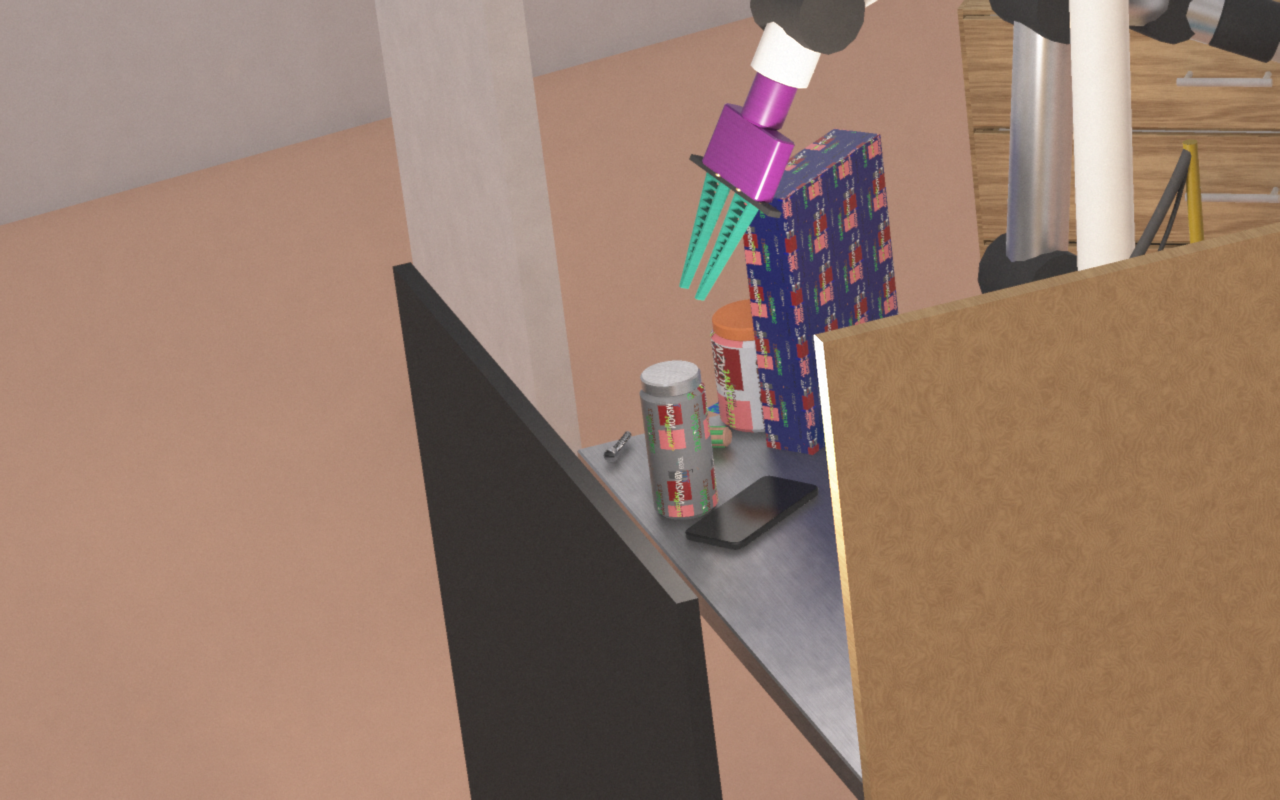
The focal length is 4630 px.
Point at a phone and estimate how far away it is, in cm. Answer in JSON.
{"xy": [751, 512], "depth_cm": 469.8}
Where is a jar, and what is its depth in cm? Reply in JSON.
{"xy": [678, 440], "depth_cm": 467.8}
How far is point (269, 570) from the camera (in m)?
6.59
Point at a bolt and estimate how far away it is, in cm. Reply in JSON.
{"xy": [614, 450], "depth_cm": 486.3}
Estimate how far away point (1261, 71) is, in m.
5.91
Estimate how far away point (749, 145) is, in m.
4.26
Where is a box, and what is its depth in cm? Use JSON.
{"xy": [816, 274], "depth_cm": 478.1}
